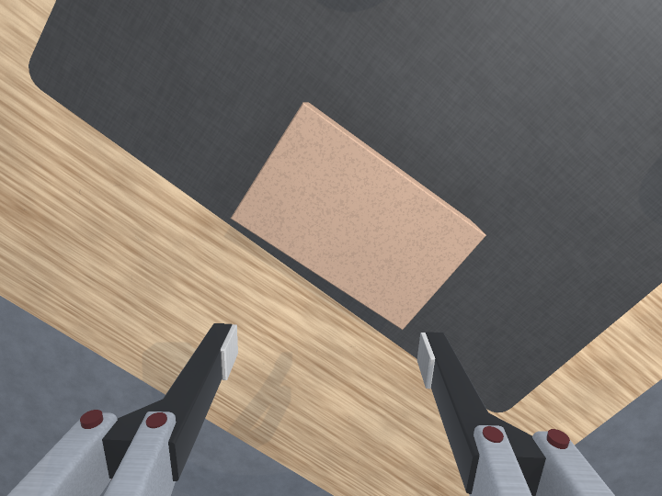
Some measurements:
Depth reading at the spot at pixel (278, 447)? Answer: Close to 39.5 cm.
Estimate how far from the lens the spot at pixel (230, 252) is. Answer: I'd say 32.7 cm.
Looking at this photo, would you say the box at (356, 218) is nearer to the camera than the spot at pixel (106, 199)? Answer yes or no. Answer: Yes.
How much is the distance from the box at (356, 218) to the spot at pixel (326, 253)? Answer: Straight line: 3.2 cm.
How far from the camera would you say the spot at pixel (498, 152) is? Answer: I'd say 29.0 cm.
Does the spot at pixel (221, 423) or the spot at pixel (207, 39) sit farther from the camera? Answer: The spot at pixel (221, 423) is more distant.
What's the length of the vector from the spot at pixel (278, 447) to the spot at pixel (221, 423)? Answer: Roughly 6.0 cm.
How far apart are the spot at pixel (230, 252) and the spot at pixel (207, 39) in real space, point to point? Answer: Roughly 15.4 cm.
